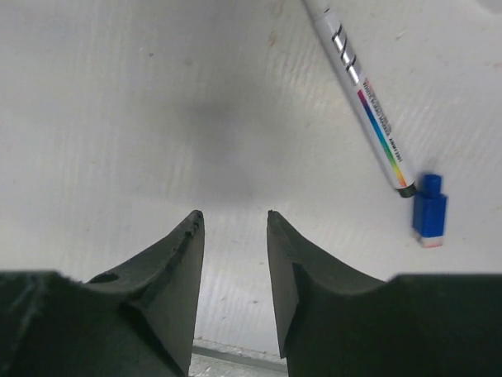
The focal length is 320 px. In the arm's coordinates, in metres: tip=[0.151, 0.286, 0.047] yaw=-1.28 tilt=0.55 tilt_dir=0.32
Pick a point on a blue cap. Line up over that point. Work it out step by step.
Blue cap: pixel (429, 199)
Going straight down, the gripper lands at: (237, 195)
Offset right in the picture ~ 0.101 m
Offset up in the picture ~ 0.001 m
Picture right, in the arm's axes = (cos(yaw), sin(yaw)) = (cos(-1.28), sin(-1.28)) = (0.287, -0.958)
Picture up, in the arm's axes = (-sin(yaw), cos(yaw)) = (0.958, 0.287)
Move = offset right * picture right + offset up * picture up = 0.101 * (0.287, -0.958) + 0.001 * (0.958, 0.287) = (0.030, -0.096) m
Goal = tip + move = (0.151, 0.286) + (0.030, -0.096) = (0.181, 0.190) m
Distance to move = sqrt(0.030**2 + (-0.096)**2) = 0.101 m
Lined up before the move (within 0.02 m)? 0.101 >= 0.02, so no
